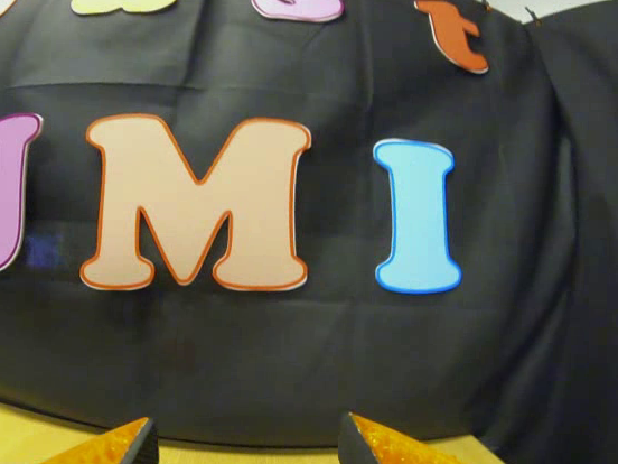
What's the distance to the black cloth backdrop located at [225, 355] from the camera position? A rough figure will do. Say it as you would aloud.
forty-nine centimetres
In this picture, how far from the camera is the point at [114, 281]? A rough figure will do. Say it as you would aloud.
forty-seven centimetres
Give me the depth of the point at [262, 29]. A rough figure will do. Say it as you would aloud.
sixty centimetres
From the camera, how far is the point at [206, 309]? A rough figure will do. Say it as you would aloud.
fifty centimetres
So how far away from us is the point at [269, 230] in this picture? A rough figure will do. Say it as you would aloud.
fifty-three centimetres
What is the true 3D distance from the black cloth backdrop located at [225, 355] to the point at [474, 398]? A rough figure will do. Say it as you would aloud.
forty-six centimetres
